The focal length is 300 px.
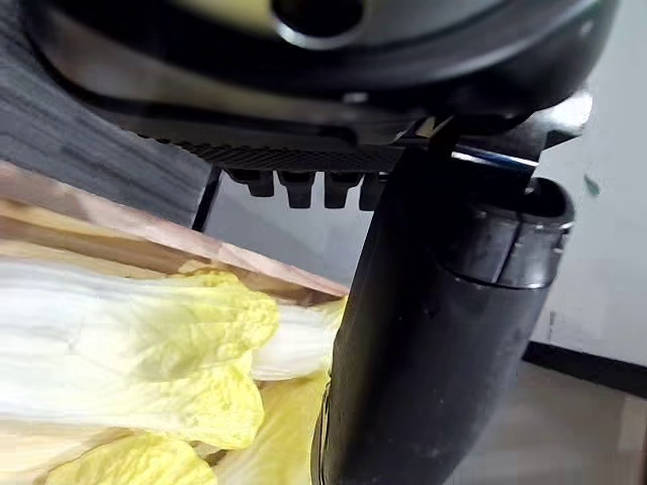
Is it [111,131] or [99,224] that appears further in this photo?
[111,131]

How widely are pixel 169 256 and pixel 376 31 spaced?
0.20 m

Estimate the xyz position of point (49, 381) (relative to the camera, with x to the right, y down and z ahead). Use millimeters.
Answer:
(-118, 50, 123)

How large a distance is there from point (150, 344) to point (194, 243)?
85mm

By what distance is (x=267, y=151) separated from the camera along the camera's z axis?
71 millimetres

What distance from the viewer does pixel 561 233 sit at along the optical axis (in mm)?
43

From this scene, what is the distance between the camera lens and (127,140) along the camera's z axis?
741 millimetres

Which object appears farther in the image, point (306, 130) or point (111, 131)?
point (111, 131)

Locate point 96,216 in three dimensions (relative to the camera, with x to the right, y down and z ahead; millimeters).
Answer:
(-127, -23, 160)

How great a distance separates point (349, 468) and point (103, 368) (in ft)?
0.41

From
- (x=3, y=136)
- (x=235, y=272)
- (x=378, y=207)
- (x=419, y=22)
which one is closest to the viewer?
(x=419, y=22)

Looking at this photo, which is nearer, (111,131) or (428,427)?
(428,427)

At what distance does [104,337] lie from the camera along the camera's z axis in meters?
0.14

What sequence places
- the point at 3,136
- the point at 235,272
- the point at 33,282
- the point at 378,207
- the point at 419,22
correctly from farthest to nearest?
the point at 3,136
the point at 235,272
the point at 33,282
the point at 378,207
the point at 419,22

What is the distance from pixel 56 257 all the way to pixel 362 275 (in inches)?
6.35

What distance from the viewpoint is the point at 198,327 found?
170mm

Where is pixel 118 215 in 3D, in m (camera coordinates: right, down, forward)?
(-0.123, -0.025, 0.171)

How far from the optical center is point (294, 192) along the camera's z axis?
13.6 cm

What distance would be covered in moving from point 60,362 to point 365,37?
0.539 feet

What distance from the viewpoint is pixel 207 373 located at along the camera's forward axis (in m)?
0.16

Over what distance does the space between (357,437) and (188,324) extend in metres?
0.14

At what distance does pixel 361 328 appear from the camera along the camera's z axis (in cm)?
6.1

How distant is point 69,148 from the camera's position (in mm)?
641
